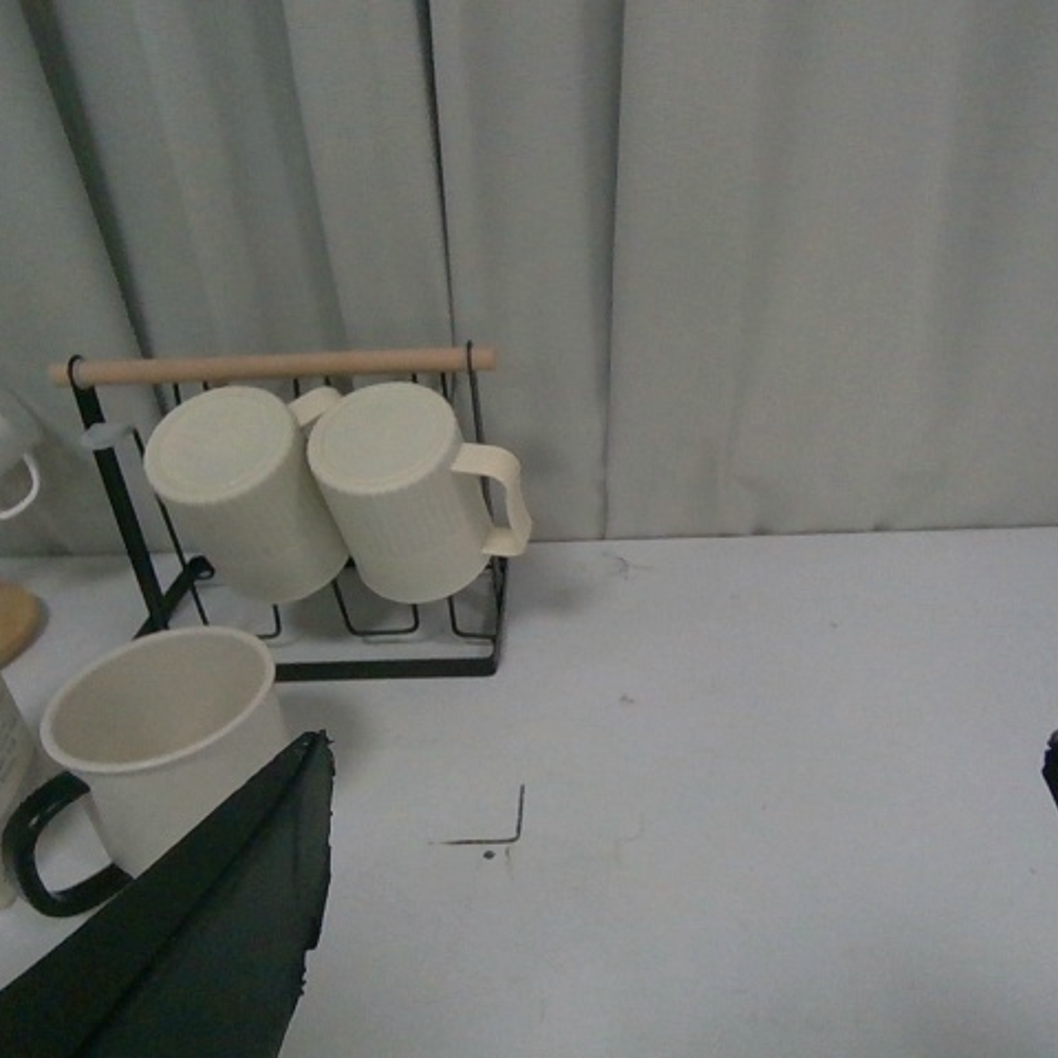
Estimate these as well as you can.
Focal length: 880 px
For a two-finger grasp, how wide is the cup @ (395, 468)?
~88 mm.
